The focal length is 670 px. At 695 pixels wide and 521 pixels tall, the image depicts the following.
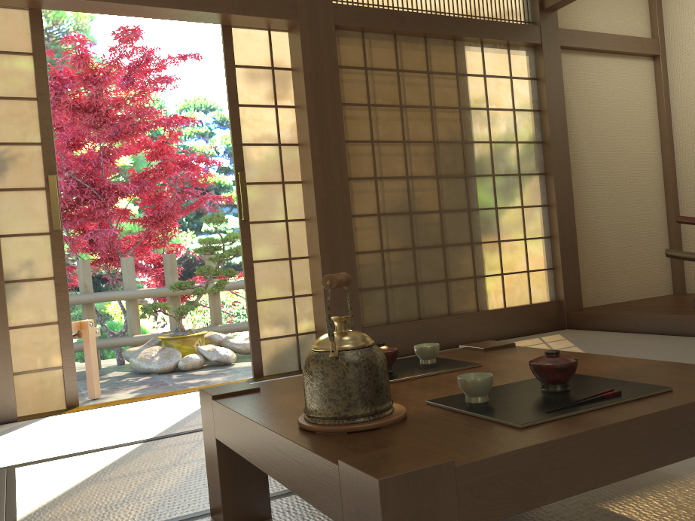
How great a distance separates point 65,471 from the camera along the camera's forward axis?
240 centimetres

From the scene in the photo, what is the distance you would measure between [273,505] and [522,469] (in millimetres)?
1011

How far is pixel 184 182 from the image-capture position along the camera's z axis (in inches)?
272

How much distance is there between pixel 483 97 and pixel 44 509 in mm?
4085

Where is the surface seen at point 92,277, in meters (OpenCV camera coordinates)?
(-3.67, 0.25, 9.67)

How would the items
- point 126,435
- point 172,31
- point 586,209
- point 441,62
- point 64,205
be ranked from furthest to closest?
point 172,31
point 64,205
point 586,209
point 441,62
point 126,435

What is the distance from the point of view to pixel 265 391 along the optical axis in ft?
5.69

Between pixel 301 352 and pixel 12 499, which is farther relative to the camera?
pixel 301 352

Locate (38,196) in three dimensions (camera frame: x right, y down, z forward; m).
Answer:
(-1.72, -0.35, 3.73)

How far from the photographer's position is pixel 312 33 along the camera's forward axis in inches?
169

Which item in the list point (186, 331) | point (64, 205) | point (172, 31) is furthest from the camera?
point (172, 31)

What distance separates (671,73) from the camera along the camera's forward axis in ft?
19.0

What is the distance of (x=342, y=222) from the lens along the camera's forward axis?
171 inches

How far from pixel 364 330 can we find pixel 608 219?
8.12 ft

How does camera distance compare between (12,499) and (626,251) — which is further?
(626,251)

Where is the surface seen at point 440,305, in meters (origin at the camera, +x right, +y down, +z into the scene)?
(0.67, 0.32, 4.77)

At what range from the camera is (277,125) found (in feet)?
14.4

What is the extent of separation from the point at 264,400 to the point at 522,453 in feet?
2.48

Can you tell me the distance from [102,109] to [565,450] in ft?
19.7

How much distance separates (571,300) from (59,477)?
158 inches

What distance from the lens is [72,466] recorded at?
2.46m

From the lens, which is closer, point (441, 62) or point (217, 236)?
point (441, 62)

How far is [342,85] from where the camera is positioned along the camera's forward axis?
14.7 ft
